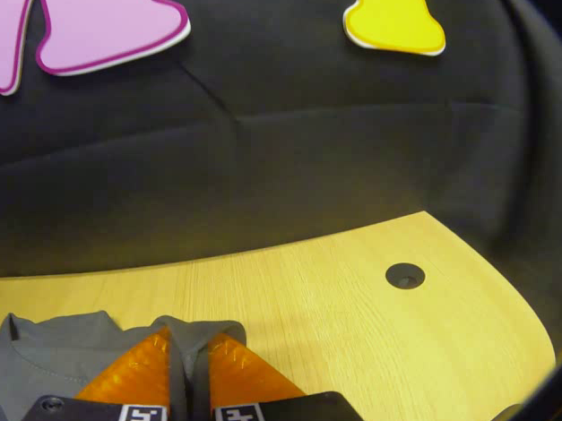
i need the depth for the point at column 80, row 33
16.5 cm
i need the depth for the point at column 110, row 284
35.3 cm
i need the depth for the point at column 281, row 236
41.2 cm
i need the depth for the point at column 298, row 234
41.8 cm
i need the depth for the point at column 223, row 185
32.7 cm
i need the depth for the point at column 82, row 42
17.2 cm
